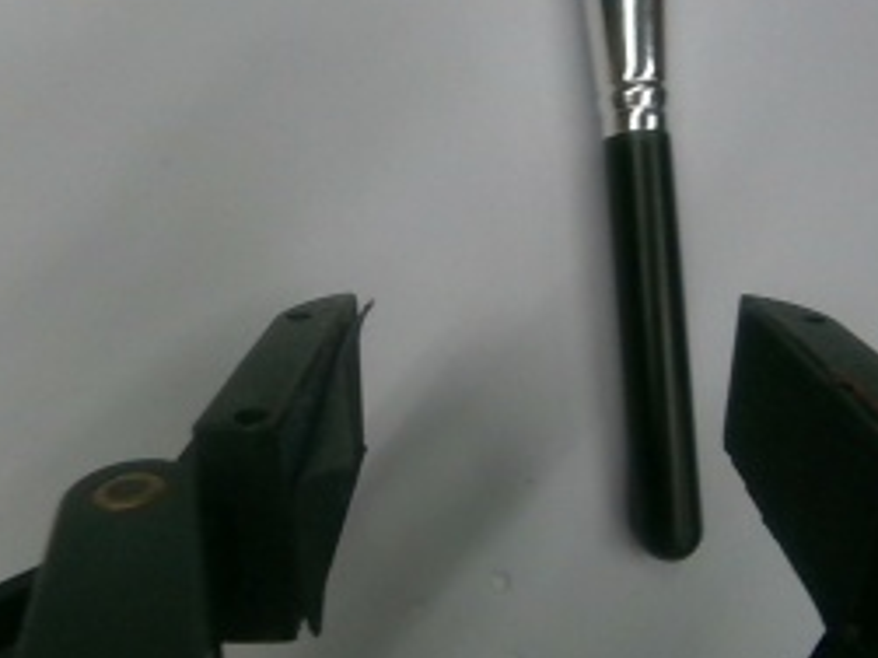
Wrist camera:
What does the black handle measure lengthwise, in centimetres? Tell me briefly.
In real life, the black handle is about 7 cm long.
Give me the width of the black handle, please. Report lengths in centimetres. Tell me briefly.
For the black handle, the width is 1 cm.
Checking: how far is the black handle from my camera right now, in centimetres? Tell me briefly.
The black handle is at a depth of 13 cm.
